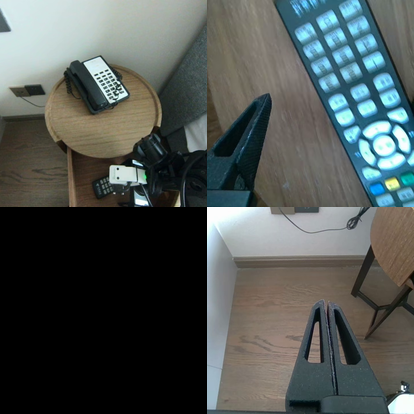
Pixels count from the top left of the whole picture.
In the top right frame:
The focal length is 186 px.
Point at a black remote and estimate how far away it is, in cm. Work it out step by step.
Location: (357, 95)
Edge pixels: (330, 118), (401, 85)
Apparent size = √((401 − 330)² + (118 − 85)²) = 78 px
Physical size ≈ 4.8 cm
Depth = focal length × physical size / apparent size = 186 × 4.8 / 78 = 11.4 cm
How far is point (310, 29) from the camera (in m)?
0.110
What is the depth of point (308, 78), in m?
0.137
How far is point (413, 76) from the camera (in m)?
0.124
